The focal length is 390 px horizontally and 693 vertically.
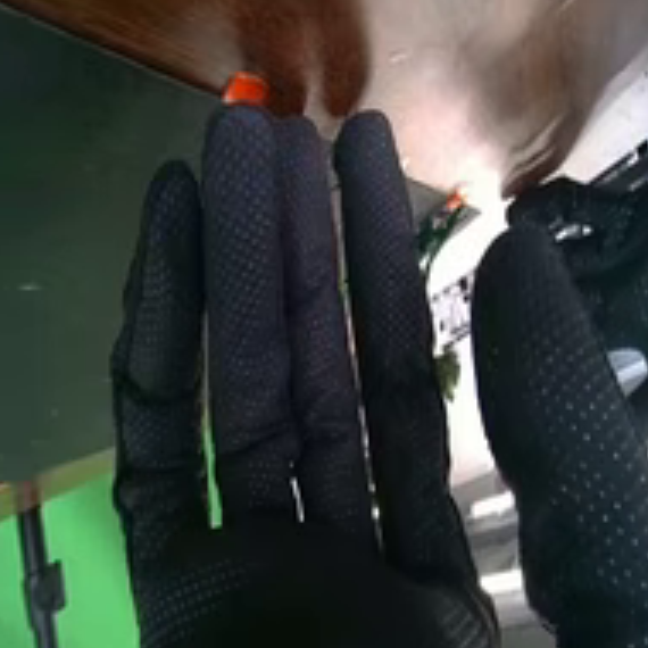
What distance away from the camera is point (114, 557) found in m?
1.177

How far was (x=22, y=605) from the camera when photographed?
0.975 meters

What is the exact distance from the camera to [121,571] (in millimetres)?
1187

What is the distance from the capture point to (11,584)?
966mm

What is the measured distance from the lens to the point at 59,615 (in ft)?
3.381

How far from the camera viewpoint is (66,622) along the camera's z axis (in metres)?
1.039

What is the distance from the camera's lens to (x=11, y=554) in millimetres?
977
